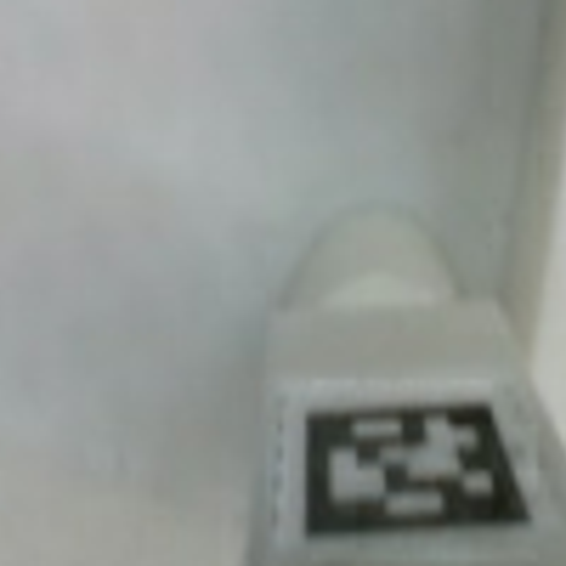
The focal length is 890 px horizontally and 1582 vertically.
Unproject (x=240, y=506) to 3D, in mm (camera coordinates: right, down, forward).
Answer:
(-7, 22, 159)

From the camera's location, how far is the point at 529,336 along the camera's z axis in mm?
128

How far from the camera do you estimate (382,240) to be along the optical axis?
146 mm

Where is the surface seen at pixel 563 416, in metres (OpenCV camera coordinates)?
(0.040, 0.011, 0.125)

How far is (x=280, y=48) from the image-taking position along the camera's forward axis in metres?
0.148

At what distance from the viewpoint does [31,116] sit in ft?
0.500

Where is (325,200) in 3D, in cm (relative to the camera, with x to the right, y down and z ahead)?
(0.7, -0.8, 15.0)

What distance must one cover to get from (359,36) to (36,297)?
0.060 metres

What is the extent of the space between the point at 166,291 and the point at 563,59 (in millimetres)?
69

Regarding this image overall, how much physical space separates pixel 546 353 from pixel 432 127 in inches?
1.30

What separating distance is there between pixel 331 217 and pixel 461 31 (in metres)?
0.028

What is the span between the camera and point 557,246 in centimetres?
12.2

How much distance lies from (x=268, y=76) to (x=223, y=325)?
0.025 m

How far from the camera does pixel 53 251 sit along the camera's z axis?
0.510 feet

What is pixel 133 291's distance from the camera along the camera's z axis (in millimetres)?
155

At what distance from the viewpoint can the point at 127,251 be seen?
0.154 meters

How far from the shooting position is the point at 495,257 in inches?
5.87
